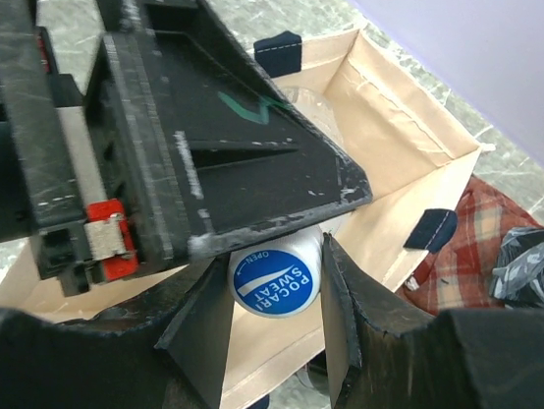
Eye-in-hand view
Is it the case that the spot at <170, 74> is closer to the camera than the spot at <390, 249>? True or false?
True.

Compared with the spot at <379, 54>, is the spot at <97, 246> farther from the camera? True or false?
False.

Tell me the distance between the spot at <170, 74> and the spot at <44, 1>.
Roughly 56.1 cm.

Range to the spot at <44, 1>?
Roughly 52.5 cm.

